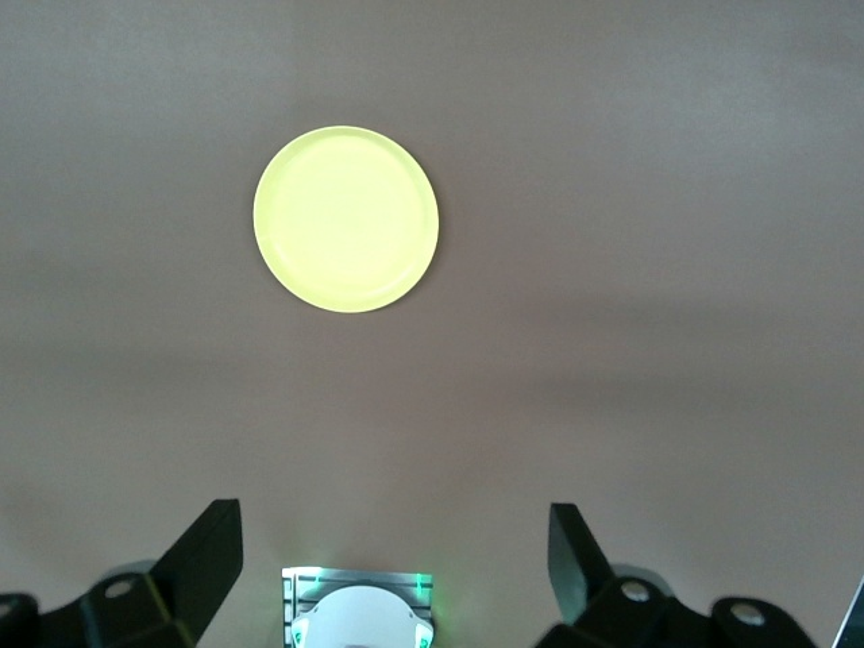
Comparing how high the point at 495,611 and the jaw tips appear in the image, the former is lower.
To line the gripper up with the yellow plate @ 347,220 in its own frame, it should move 0.075m to the left and 0.124m up.
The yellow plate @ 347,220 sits 0.415m from the gripper's fingertips.
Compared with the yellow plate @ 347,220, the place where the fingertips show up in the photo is lower.
